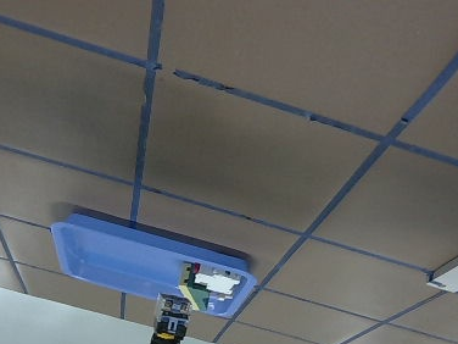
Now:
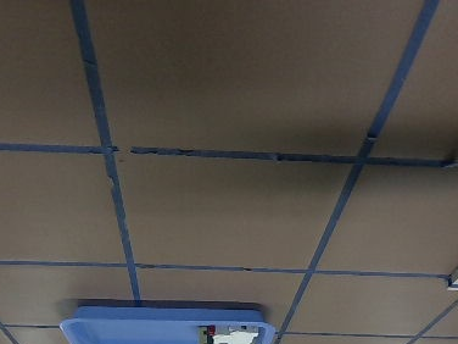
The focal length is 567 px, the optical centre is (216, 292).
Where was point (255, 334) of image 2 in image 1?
[236, 282]
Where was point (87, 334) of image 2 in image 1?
[74, 242]
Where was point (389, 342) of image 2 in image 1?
[356, 321]
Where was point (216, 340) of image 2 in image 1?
[197, 279]
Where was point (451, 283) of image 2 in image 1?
[431, 279]
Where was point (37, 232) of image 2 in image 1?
[55, 128]
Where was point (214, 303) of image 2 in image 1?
[206, 242]
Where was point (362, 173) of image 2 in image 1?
[384, 154]
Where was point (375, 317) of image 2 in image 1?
[351, 294]
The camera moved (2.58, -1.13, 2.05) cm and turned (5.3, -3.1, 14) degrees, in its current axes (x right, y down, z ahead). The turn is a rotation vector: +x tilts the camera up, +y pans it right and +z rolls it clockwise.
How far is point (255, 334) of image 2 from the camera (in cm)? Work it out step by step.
Match in image 1: (236, 282)
Lens distortion: small
Without the rotation = (236, 282) rotated by (-5.3, 3.1, -14) degrees = (270, 326)
Disparity in x = 270 - 255 = 15 px
Pixels from centre = 270 - 216 = 54 px
Depth = (focal length · move right - pixels from centre · move ahead) / disparity = (567 · 2.58 - 54 · 2.05) / 15 = (1462.86 - 110.7) / 15 = 1352.16 / 15 = 90.1 cm
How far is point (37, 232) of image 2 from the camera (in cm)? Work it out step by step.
Match in image 1: (55, 128)
Lens distortion: small
Without the rotation = (55, 128) rotated by (-5.3, 3.1, -14) degrees = (63, 223)
Disparity in x = 63 - 37 = 26 px
Pixels from centre = 63 - 216 = -153 px
Depth = (focal length · move right - pixels from centre · move ahead) / disparity = (567 · 2.58 - (-153) · 2.05) / 26 = (1462.86 - (-313.65)) / 26 = 1776.51 / 26 = 68.3 cm
